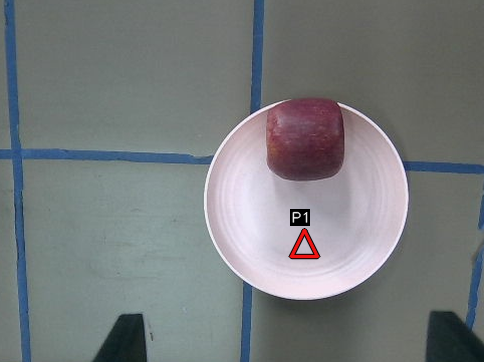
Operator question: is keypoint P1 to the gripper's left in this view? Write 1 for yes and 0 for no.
0
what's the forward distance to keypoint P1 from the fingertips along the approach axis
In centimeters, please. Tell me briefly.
Roughly 31.6 cm ahead of the tips.
